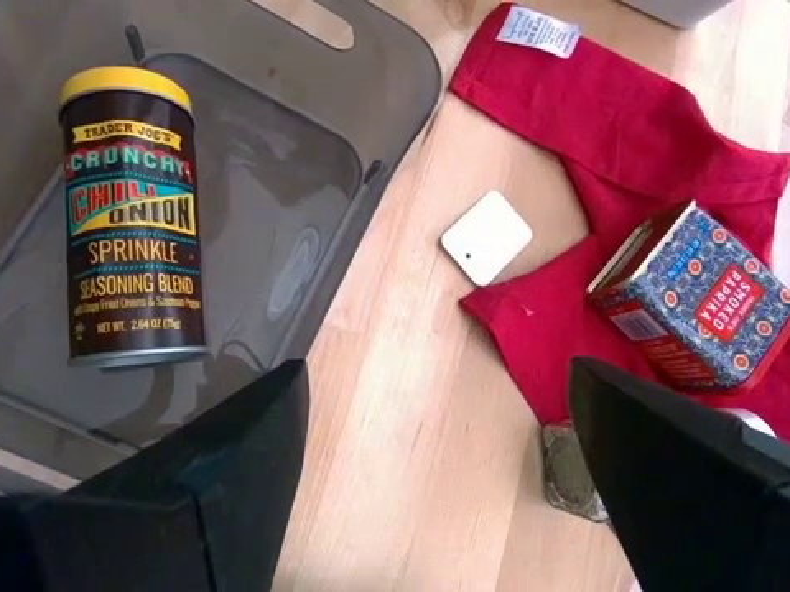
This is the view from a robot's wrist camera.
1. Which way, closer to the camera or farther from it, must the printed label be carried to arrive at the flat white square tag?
farther
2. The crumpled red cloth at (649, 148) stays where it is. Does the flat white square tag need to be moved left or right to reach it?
right
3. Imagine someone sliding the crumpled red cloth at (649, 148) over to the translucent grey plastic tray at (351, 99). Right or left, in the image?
left
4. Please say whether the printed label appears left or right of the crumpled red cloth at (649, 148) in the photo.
left
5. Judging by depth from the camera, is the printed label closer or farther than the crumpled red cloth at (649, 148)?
closer
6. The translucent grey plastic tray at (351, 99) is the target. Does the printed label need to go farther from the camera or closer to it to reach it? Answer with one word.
farther
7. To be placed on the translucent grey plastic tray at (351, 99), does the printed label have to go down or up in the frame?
up
